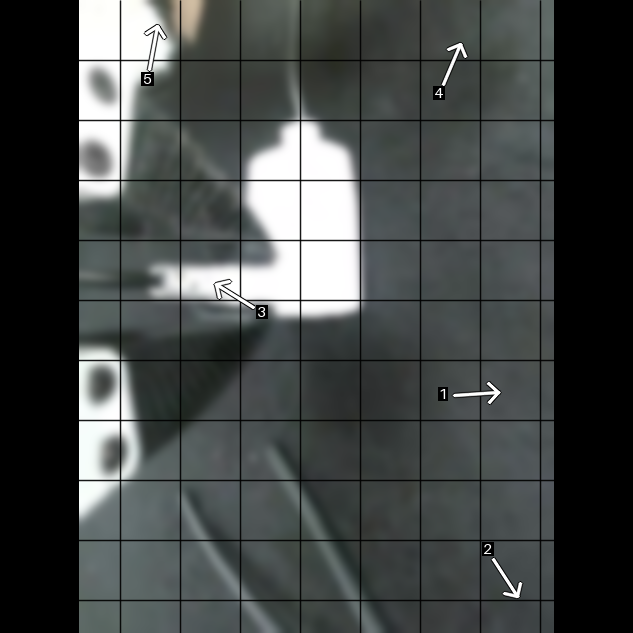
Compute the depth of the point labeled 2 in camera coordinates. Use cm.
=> 10.3
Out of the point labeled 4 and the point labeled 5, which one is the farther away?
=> point labeled 5
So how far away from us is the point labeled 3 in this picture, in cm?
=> 11.7
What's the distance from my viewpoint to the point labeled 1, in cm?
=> 10.6
